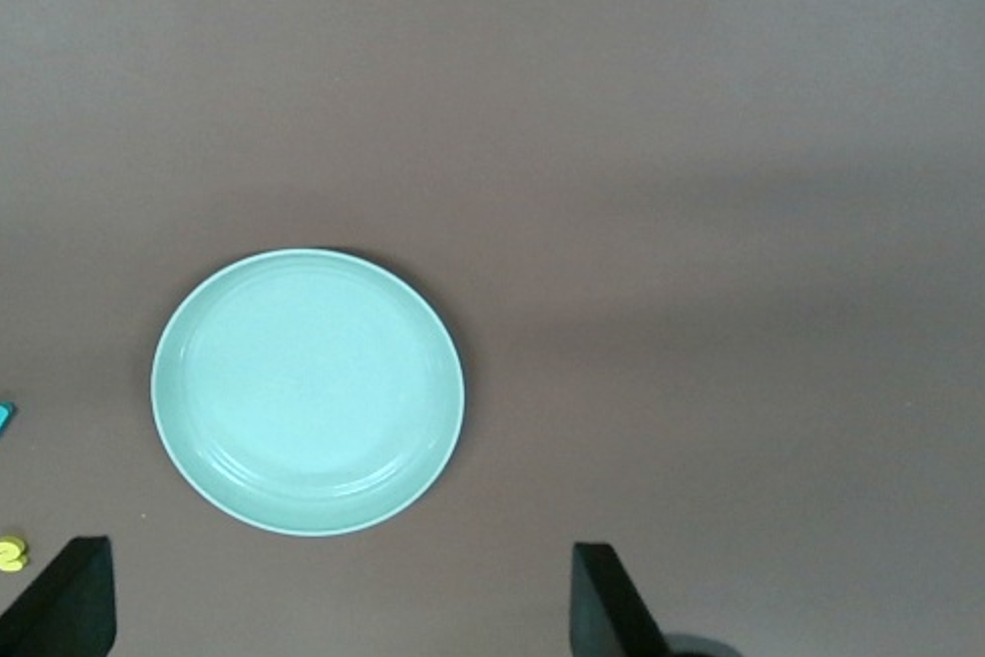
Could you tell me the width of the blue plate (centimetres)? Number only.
19.8
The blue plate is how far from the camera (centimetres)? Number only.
51.1
